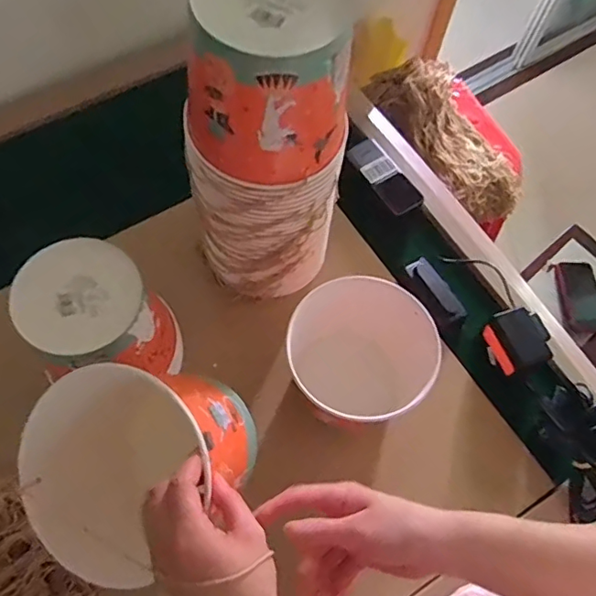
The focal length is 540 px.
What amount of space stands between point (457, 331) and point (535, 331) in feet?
0.31

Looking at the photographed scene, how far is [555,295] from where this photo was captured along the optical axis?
114.4cm

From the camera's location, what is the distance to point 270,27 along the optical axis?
0.44 m

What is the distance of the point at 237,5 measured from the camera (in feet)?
1.44

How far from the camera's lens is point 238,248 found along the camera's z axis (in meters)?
0.63

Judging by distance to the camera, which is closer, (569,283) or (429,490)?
(429,490)

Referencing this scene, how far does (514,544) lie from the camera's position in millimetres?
366

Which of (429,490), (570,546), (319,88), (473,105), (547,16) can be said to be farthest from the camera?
(547,16)

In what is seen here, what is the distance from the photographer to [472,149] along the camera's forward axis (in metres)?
1.04

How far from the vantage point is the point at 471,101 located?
108.1 cm

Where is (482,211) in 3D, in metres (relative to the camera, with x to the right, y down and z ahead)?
(0.332, -0.153, 1.000)

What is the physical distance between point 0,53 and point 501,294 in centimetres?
78.9

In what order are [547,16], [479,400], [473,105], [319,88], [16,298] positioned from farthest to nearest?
[547,16] → [473,105] → [479,400] → [16,298] → [319,88]

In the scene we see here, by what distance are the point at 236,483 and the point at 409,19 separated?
1.23 meters

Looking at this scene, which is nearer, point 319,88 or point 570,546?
point 570,546

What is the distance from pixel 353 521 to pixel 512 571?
117 millimetres

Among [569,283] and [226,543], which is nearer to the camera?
[226,543]

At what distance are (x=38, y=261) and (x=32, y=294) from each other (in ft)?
0.11

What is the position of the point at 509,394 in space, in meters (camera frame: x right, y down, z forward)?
(0.267, 0.124, 0.681)

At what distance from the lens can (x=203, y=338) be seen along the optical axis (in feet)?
2.31

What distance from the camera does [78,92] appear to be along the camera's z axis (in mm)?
870

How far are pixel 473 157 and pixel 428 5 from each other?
0.51 meters

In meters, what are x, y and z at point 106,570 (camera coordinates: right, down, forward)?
(-0.141, 0.201, 0.380)
